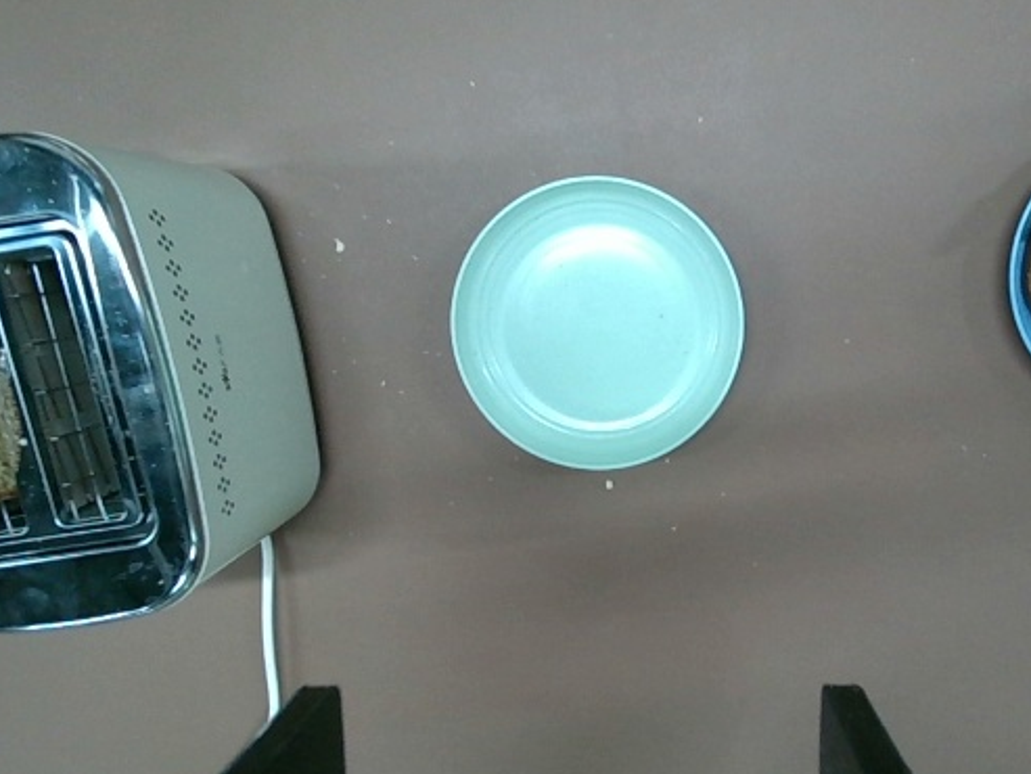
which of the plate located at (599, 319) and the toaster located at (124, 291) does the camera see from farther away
the plate
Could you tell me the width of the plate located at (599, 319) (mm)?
197 millimetres
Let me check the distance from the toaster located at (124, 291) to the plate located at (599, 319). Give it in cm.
28.2 centimetres
